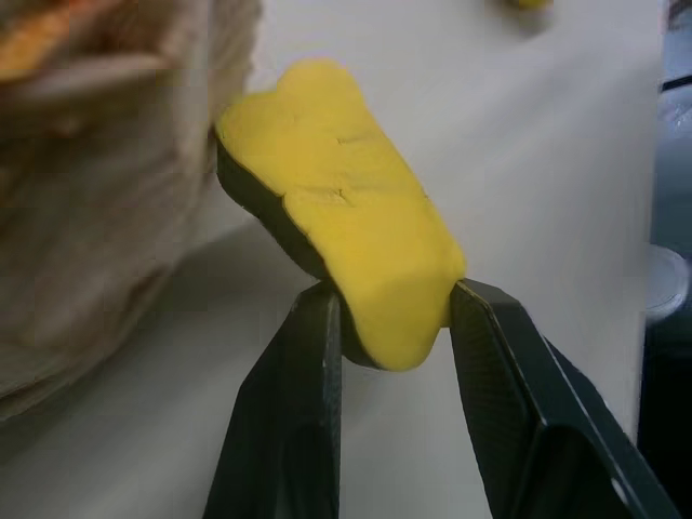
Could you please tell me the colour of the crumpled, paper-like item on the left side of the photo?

Brown or tan

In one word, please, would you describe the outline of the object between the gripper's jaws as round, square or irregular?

Irregular

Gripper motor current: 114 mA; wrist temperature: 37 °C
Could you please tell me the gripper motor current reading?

The gripper motor current is 114 mA.

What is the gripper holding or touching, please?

A yellow, lumpy object

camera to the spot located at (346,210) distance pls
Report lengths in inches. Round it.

Approximately 4 in.

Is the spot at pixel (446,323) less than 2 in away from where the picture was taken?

No.

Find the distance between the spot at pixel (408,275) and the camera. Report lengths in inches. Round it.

Approximately 4 in.

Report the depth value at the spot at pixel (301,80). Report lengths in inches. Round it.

Approximately 5 in.

